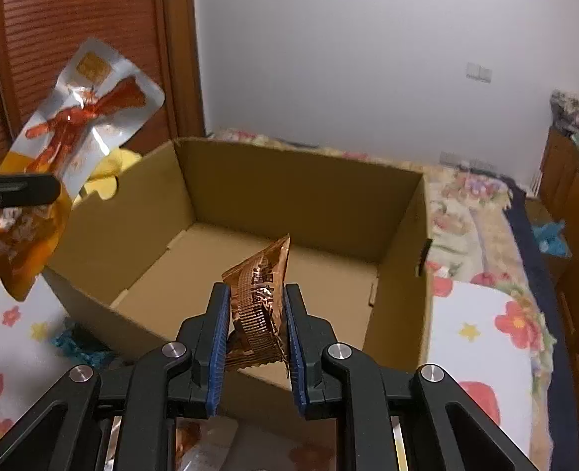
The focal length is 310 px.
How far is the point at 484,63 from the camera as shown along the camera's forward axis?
4.472 feet

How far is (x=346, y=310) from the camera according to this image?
307 millimetres

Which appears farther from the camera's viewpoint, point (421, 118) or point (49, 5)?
point (421, 118)

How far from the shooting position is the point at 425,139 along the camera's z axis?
1810 millimetres

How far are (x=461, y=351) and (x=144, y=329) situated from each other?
28.2 centimetres

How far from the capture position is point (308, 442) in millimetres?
190

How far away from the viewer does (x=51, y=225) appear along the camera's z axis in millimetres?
142

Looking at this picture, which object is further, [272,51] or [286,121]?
[286,121]

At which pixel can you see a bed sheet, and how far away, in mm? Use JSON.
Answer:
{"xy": [476, 331], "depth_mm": 272}

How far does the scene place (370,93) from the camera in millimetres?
1766

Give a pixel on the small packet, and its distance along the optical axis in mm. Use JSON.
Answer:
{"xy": [259, 306], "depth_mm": 108}

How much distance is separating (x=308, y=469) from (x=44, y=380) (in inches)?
10.24

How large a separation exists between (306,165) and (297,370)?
26.6cm

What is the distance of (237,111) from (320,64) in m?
0.747

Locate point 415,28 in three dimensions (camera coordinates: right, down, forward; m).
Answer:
(0.799, -1.196, 1.404)

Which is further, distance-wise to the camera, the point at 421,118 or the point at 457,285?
the point at 421,118

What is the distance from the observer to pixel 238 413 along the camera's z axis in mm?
195

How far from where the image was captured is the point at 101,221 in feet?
0.892

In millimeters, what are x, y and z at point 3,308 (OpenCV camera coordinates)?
(-370, 109, 262)
